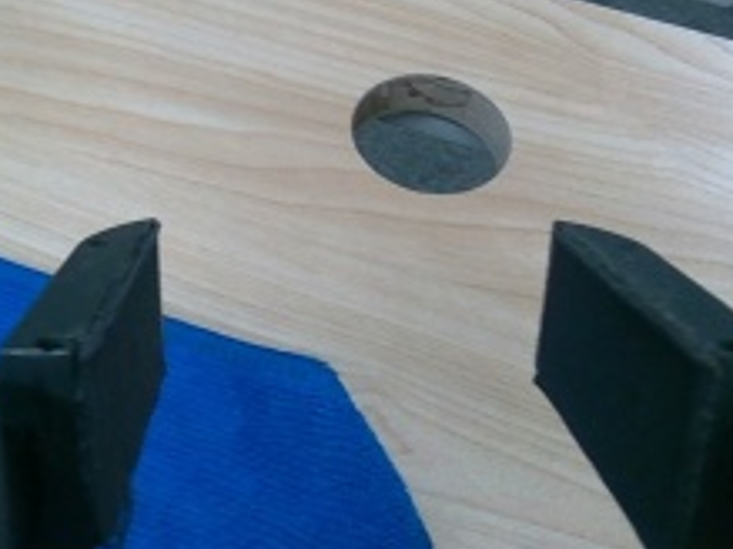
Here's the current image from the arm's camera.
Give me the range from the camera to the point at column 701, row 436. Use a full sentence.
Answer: The estimated depth of the point at column 701, row 436 from the camera is 7.4 cm.
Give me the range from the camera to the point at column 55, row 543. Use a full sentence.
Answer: The estimated depth of the point at column 55, row 543 from the camera is 7.3 cm.
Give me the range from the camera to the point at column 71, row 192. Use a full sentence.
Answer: The estimated depth of the point at column 71, row 192 from the camera is 20.2 cm.
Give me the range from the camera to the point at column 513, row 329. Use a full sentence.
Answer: The estimated depth of the point at column 513, row 329 from the camera is 19.6 cm.
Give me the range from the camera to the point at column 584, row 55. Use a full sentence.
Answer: The estimated depth of the point at column 584, row 55 from the camera is 25.5 cm.
